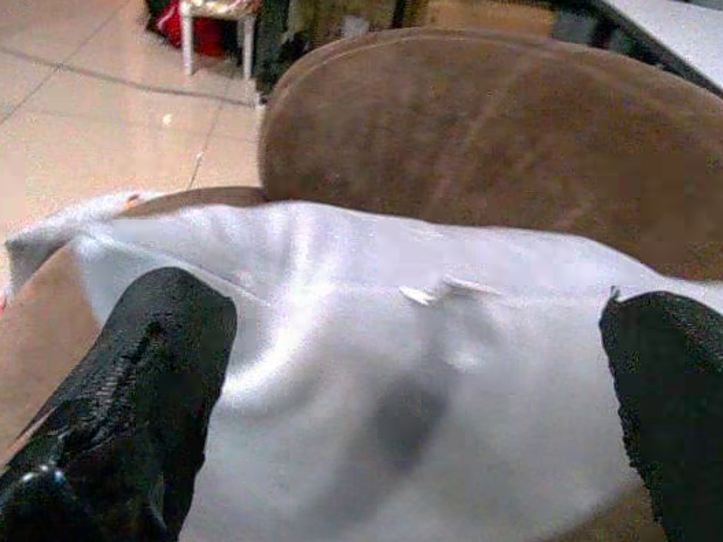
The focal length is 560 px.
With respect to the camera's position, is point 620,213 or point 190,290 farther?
point 620,213

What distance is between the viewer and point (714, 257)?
0.398 m

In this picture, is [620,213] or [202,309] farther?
[620,213]

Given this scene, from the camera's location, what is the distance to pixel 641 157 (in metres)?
0.495

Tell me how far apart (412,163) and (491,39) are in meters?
0.184

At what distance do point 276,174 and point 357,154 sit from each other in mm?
134

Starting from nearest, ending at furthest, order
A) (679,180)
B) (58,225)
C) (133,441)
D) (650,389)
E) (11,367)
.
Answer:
(133,441), (650,389), (679,180), (11,367), (58,225)

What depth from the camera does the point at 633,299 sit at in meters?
0.096

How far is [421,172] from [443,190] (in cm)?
4.3

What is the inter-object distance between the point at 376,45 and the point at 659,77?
0.346 m

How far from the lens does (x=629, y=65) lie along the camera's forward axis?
592 mm

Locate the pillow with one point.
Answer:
(391, 401)

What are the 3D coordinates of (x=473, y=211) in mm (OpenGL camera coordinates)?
(128, 67, -629)

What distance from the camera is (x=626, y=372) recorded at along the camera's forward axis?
9.6 cm

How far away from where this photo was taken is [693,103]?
51.5 centimetres

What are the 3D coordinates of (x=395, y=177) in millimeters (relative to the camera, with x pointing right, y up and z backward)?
(46, 122, -731)

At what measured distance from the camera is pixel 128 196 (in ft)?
2.926

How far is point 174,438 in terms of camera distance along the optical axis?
0.239 ft
